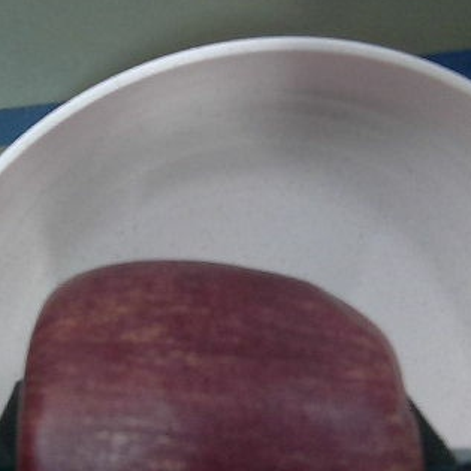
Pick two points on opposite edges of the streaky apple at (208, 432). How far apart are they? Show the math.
Physical size ≈ 6.6 cm
Edge pixels: (18, 432), (417, 432)
Size in pixels = 417 - 18 = 399 px
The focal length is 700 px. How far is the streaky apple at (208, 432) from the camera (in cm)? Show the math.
Distance from the camera = focal length * physical size / size in pixels = 700 * 6.6 / 399 = 11.6 cm
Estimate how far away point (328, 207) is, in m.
0.198
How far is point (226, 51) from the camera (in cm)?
16.5
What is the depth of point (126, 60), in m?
0.190
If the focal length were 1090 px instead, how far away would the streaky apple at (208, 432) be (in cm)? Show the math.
Distance from the camera = focal length * physical size / size in pixels = 1090 * 6.6 / 399 = 18.0 cm
